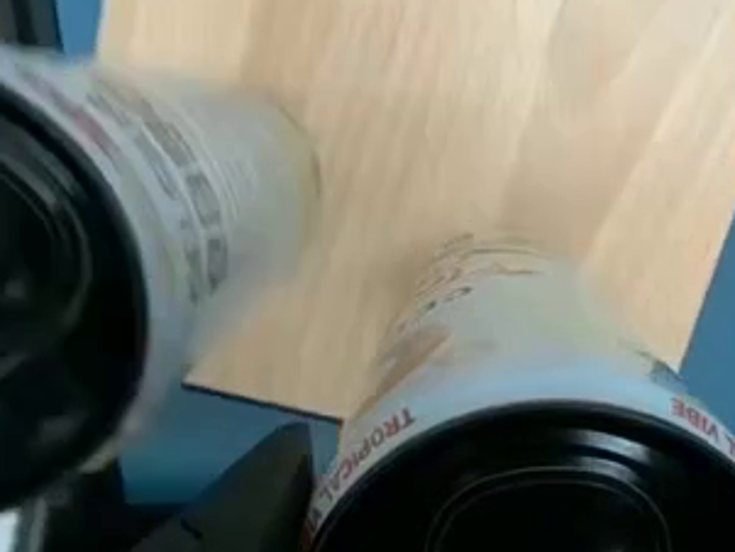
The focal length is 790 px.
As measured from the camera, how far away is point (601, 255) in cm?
23.3

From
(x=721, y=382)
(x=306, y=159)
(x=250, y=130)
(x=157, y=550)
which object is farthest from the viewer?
(x=721, y=382)

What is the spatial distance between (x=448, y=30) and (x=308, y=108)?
45 mm

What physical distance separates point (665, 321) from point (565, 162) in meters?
0.059

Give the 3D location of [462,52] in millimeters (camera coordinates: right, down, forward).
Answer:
(27, -63, 223)

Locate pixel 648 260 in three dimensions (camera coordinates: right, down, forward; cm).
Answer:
(8.6, -0.5, 23.3)

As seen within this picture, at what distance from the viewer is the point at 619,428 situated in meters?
0.081

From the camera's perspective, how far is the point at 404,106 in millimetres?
227

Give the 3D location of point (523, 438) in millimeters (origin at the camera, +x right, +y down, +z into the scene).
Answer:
(17, 17, 82)

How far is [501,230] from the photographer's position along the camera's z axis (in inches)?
9.11

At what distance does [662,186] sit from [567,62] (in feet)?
0.152

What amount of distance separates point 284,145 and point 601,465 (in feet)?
0.448

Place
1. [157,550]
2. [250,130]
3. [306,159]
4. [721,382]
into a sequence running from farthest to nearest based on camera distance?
[721,382] → [306,159] → [250,130] → [157,550]

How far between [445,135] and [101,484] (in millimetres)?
172

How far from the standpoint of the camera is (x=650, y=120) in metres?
0.225

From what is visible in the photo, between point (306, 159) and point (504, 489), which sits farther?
point (306, 159)

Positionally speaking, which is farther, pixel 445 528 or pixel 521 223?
pixel 521 223

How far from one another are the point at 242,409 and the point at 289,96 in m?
0.120

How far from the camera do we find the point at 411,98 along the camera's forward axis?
0.743 ft

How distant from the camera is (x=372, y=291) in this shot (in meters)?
0.236

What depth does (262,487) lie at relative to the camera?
9.2 cm

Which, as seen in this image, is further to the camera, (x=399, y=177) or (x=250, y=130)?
(x=399, y=177)

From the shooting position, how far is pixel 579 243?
0.233 metres
